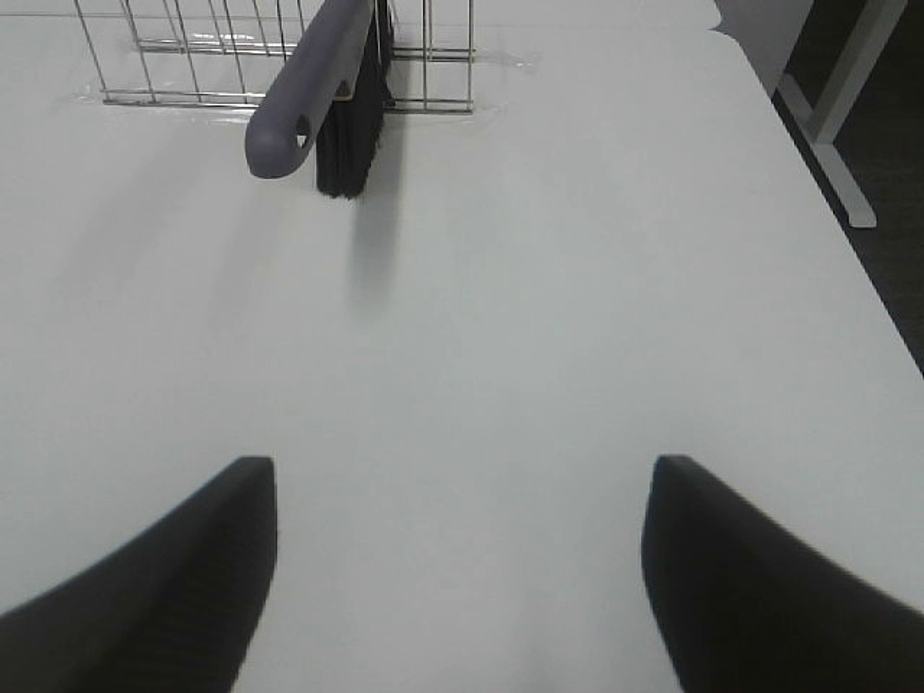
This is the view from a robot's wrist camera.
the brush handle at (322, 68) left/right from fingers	left: 66 mm
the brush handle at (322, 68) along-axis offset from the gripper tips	300 mm
